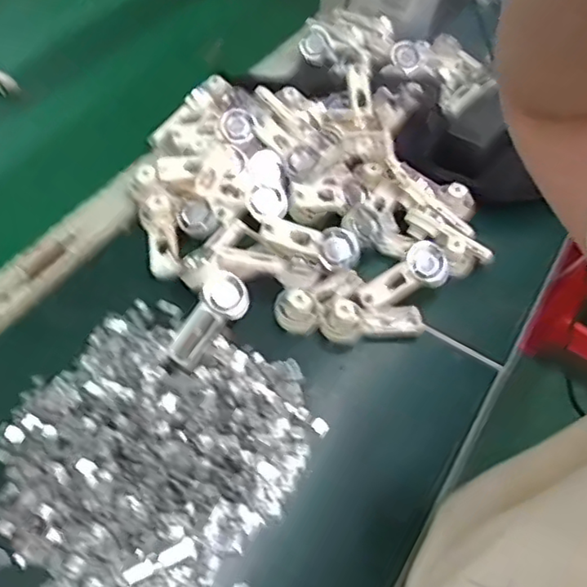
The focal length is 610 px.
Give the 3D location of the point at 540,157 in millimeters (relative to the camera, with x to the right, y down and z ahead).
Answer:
(123, -68, 311)

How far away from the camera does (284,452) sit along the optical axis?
49.6 centimetres

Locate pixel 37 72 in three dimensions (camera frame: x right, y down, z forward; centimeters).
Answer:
(-28.2, -24.3, 67.6)

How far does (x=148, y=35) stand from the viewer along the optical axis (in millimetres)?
733

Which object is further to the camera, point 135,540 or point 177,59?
point 177,59

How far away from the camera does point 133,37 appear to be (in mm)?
725

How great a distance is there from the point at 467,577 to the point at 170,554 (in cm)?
23.7

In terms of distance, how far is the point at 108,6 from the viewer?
716 mm

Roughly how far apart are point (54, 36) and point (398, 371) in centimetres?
53.7

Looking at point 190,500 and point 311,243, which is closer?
point 190,500

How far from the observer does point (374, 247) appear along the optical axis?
24.75 inches

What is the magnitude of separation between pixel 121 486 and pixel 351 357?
0.24 meters

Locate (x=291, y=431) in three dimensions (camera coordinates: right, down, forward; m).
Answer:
(-0.002, 0.116, 0.509)

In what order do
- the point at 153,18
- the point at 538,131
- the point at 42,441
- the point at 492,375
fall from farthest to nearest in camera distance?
1. the point at 153,18
2. the point at 492,375
3. the point at 42,441
4. the point at 538,131

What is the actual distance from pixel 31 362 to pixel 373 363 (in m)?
0.30

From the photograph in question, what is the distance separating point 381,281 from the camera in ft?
1.94

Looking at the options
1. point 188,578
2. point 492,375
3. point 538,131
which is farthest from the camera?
point 492,375

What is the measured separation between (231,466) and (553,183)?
12.31 inches

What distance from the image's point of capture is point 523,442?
0.64m

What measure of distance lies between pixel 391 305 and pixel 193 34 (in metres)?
0.45

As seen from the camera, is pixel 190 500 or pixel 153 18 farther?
pixel 153 18

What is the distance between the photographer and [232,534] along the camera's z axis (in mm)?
453

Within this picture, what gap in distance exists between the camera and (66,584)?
0.42m
